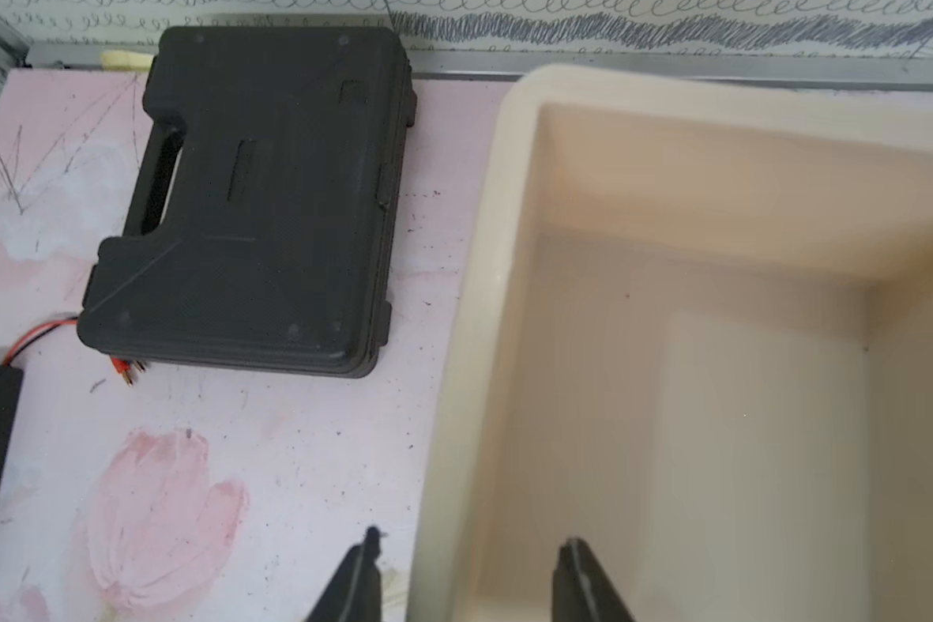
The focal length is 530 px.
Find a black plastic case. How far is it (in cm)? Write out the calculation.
Location: (243, 270)
Opposite edges: (228, 366), (268, 27)
Apparent span = sqrt((268 - 228)^2 + (366 - 27)^2) = 341 px
Real span: about 22.5 cm
Distance from the camera = focal length * real span / apparent span = 530 * 22.5 / 341 = 35.0 cm
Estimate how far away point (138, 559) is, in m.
0.352
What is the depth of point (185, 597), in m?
0.342
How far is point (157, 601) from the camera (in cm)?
34.3
